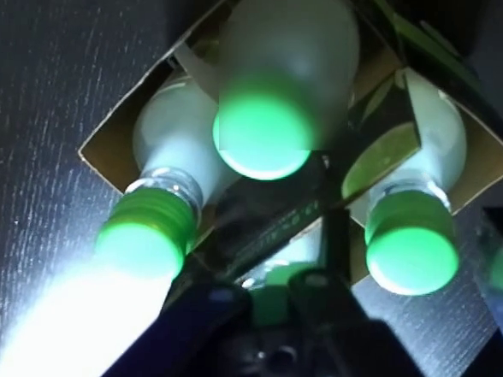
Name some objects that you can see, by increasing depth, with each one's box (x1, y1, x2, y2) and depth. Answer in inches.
1. bottle with green cap: [356, 71, 467, 296], 6.2 in
2. bottle with green cap: [97, 76, 236, 280], 6.9 in

